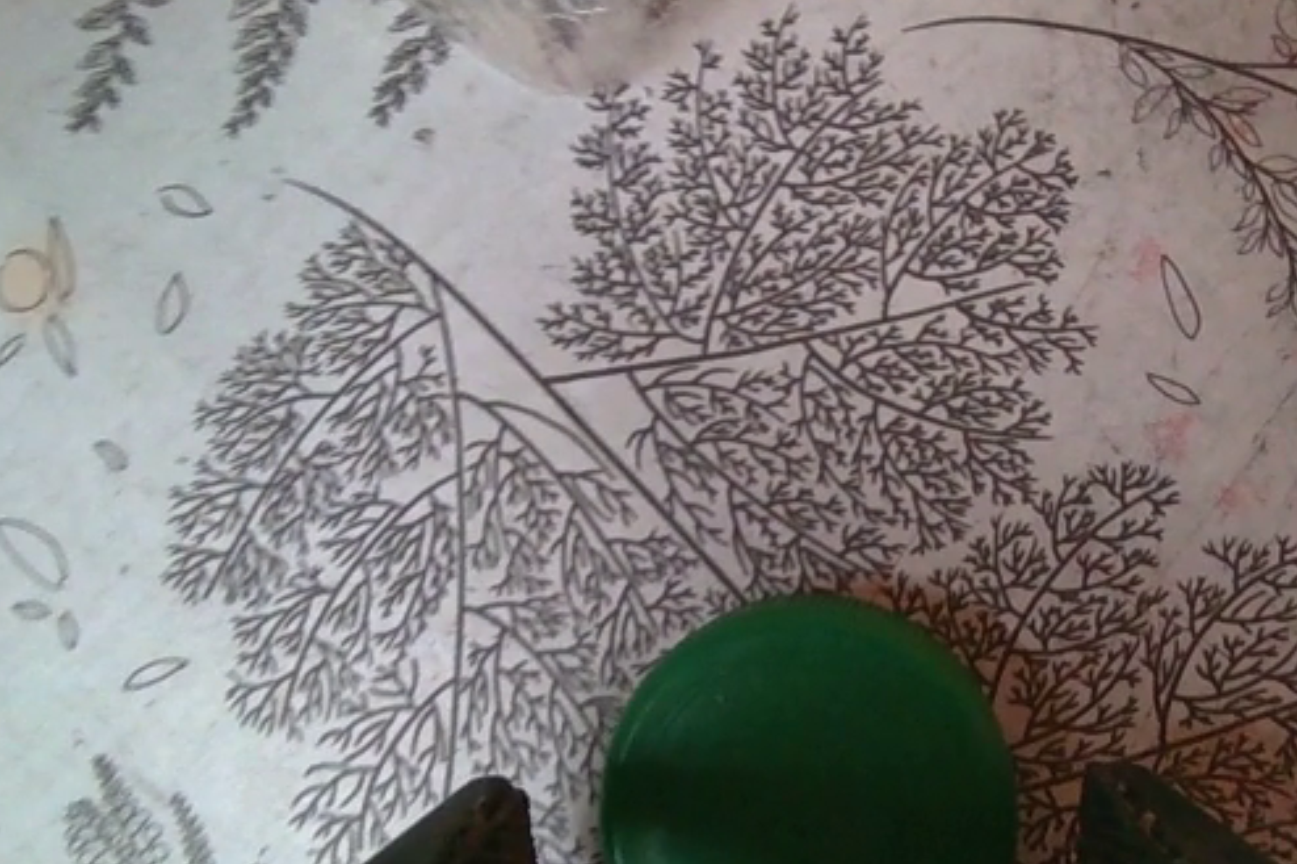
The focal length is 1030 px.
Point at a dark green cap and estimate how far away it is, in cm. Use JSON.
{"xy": [809, 807], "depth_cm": 9.3}
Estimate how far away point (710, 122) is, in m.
0.11
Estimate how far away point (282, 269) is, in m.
0.12
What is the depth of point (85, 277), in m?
0.12
